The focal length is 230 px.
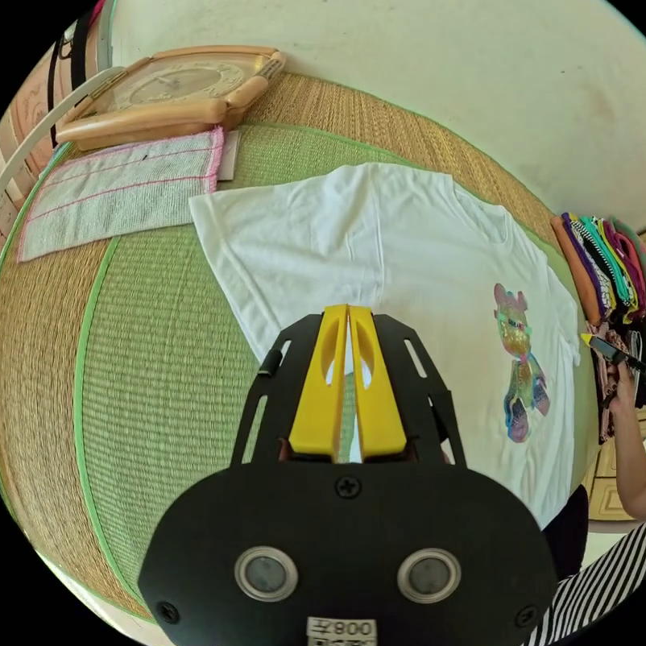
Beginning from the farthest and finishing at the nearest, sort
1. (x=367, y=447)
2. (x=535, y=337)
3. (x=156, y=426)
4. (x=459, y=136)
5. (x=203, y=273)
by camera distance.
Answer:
1. (x=459, y=136)
2. (x=535, y=337)
3. (x=203, y=273)
4. (x=156, y=426)
5. (x=367, y=447)

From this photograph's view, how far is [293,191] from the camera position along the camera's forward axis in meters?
0.293

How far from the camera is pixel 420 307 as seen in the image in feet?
0.959

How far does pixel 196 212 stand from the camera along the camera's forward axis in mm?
237

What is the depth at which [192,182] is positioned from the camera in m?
0.235

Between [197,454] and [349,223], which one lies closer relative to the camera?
[197,454]

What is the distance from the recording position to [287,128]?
0.329 meters

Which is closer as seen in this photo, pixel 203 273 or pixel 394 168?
pixel 203 273

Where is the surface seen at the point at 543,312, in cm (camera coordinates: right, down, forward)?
(53.8, -2.0, 39.1)

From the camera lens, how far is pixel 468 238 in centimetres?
36.7

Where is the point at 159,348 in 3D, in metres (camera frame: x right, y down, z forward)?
(-0.173, 0.027, 0.205)

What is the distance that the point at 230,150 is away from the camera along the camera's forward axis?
27.6 centimetres

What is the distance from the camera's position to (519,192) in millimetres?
567

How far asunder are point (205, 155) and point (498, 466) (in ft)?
2.176

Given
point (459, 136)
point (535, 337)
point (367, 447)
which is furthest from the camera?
point (459, 136)

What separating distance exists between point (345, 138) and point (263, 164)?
7.43 inches

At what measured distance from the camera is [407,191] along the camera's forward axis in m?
0.352

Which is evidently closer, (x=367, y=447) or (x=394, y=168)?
(x=367, y=447)

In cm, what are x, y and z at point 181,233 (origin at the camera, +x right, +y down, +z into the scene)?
(-17.7, -10.7, 23.9)

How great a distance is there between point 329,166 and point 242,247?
213 millimetres

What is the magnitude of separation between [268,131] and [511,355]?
1.988ft

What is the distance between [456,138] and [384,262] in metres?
0.674

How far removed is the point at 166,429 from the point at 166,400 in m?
0.030
